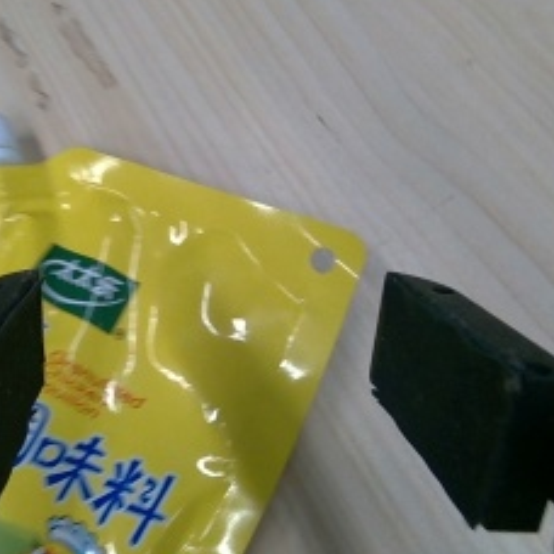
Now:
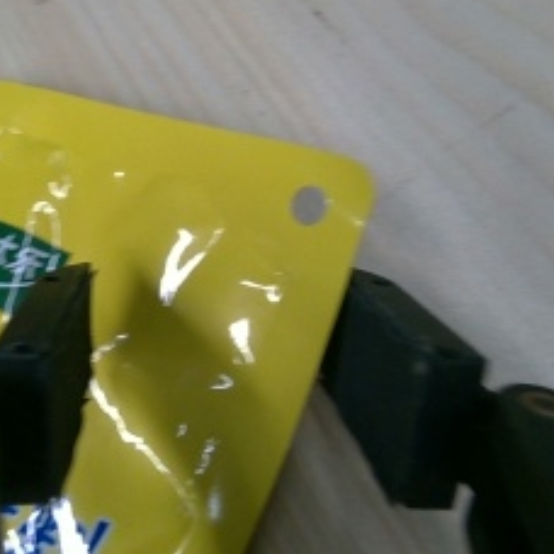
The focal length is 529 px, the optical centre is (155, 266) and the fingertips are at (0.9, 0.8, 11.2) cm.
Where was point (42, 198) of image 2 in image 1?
[116, 239]
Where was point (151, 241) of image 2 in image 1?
[204, 278]
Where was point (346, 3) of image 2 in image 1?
[340, 113]
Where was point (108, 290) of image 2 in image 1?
[170, 310]
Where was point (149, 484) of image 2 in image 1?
[204, 447]
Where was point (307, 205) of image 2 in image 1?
[320, 259]
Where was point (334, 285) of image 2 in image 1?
[336, 321]
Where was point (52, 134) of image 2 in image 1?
[123, 192]
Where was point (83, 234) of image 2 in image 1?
[150, 269]
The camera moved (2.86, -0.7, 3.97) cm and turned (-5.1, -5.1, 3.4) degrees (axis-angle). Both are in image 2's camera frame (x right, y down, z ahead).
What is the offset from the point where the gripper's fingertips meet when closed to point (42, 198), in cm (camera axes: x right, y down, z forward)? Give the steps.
In image 1: (116, 239)
Lens distortion: small
With the camera's turn undone = (116, 239) rotated by (5.1, 5.1, -3.4) degrees = (160, 193)
Shift in x = 160 - 42 = 118 px
Pixels from centre = 160 - 155 = 5 px
Depth = (focal length * move right - pixels from centre * move ahead) / shift = (529 * 2.86 - 5 * 3.97) / 118 = (1512.94 - 19.85) / 118 = 1493.09 / 118 = 12.7 cm
Right of the camera = (x - centre x) * depth / focal length = (42 - 155) * 12.7 / 529 = -2.7 cm
Down from the camera = (y - centre y) * depth / focal length = (198 - 266) * 12.7 / 529 = -1.6 cm
Offset = (right, down, depth) - fingertips = (-2.7, -1.6, 12.7) - (0.9, 0.8, 11.2) = (-3.6, -2.4, 1.5) cm
Between the fingers? no
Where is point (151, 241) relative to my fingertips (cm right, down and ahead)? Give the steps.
In image 1: (204, 278)
Lens distortion: small
With the camera's turn undone = (204, 278) rotated by (5.1, 5.1, -3.4) degrees = (251, 226)
Shift in x = 251 - 151 = 100 px
Pixels from centre = 251 - 155 = 96 px
Depth = (focal length * move right - pixels from centre * move ahead) / shift = (529 * 2.86 - 96 * 3.97) / 100 = (1512.94 - 381.12) / 100 = 1131.82 / 100 = 11.3 cm
Right of the camera = (x - centre x) * depth / focal length = (151 - 155) * 11.3 / 529 = -0.1 cm
Down from the camera = (y - centre y) * depth / focal length = (241 - 266) * 11.3 / 529 = -0.5 cm
Offset = (right, down, depth) - fingertips = (-0.1, -0.5, 11.3) - (0.9, 0.8, 11.2) = (-1.0, -1.3, 0.1) cm
Between the fingers? maybe
